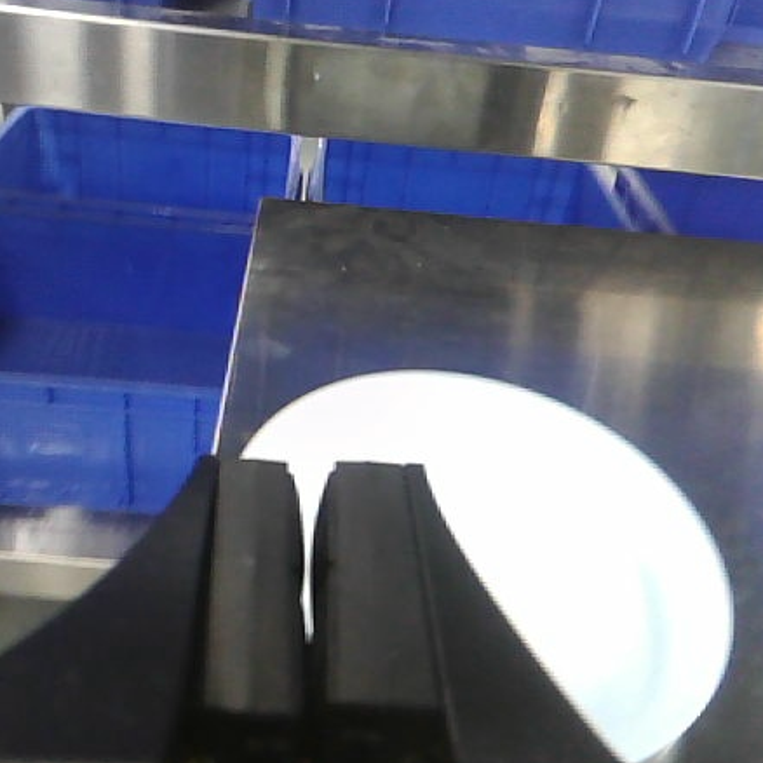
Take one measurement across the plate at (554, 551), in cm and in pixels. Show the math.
Real size ~ 18.2 cm
Endpoints: (323, 389), (723, 670)
Size in pixels = sqrt((723 - 323)**2 + (670 - 389)**2) = 489 px
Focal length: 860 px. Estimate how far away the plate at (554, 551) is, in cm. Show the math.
Distance = focal length * real size / size in pixels = 860 * 18.2 / 489 = 32.0 cm
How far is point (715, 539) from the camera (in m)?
0.354
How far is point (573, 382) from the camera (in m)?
0.433
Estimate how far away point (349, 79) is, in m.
0.529
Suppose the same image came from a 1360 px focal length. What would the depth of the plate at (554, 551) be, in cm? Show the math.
Distance = focal length * real size / size in pixels = 1360 * 18.2 / 489 = 50.6 cm
